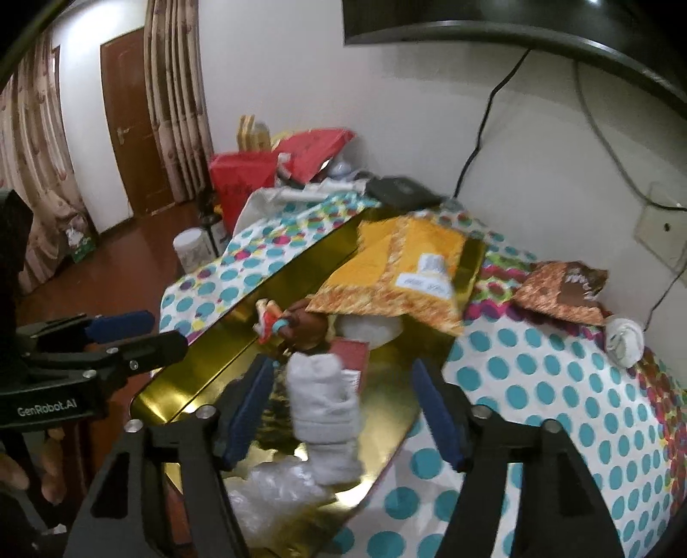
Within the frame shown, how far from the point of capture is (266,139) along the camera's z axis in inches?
19.33

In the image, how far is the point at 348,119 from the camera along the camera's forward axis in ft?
1.789

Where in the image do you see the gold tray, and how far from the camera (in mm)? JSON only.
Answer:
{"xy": [206, 344], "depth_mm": 183}

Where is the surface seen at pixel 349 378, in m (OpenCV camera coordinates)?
(0.004, 0.059, 0.173)

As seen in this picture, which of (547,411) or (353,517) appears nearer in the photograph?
(353,517)

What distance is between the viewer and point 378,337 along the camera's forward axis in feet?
0.672

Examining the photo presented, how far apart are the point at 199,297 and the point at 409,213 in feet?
1.116

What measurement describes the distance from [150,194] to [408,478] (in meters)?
2.949

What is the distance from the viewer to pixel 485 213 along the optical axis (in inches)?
15.39

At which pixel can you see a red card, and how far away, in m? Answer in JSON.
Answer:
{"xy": [352, 356], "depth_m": 0.187}

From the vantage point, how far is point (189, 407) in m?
0.180

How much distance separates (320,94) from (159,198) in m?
2.391

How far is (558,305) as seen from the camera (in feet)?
0.711

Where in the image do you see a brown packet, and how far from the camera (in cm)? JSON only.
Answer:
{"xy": [563, 292], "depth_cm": 22.2}

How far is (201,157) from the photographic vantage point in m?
2.062

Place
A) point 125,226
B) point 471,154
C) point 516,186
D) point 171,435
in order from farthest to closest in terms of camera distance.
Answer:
point 125,226 > point 471,154 > point 516,186 > point 171,435

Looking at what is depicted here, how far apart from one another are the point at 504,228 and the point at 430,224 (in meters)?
0.232

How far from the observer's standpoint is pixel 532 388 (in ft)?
0.608

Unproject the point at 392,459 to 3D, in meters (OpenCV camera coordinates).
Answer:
(0.035, 0.119, 0.159)

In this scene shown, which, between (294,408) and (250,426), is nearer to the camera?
(250,426)
